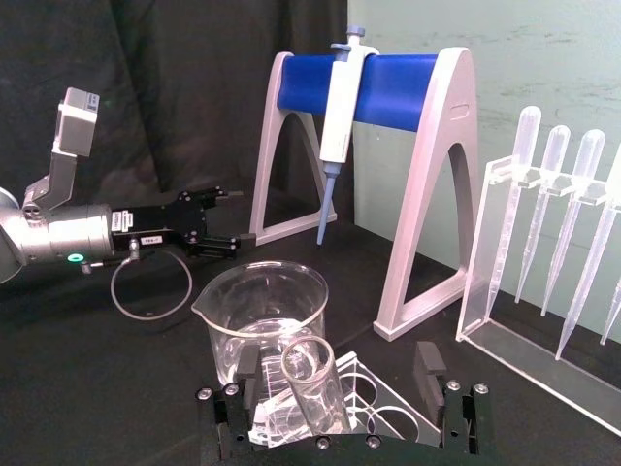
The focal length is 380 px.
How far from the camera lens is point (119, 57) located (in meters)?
0.706

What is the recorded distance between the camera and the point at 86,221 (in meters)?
0.380

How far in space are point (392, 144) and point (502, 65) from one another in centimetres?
29.6

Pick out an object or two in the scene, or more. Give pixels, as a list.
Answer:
- beaker (263,316)
- tube (313,385)

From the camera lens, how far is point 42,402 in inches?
13.60

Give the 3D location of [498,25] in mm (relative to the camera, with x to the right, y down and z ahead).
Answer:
(324, -358, 652)

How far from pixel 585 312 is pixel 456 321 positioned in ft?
1.410

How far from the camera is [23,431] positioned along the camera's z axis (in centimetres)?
32.0

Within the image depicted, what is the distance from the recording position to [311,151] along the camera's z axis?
613 millimetres

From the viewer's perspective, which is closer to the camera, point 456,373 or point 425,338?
point 456,373

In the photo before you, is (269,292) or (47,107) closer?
(269,292)

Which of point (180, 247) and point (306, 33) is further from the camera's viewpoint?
point (306, 33)

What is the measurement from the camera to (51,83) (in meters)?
0.658

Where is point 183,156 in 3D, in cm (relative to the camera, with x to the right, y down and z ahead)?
(-28.3, -17.3, 85.9)

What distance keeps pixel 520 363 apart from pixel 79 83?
2.612 ft

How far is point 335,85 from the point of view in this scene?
0.396 meters

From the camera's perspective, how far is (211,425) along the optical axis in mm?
127

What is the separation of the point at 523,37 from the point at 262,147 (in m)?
0.473
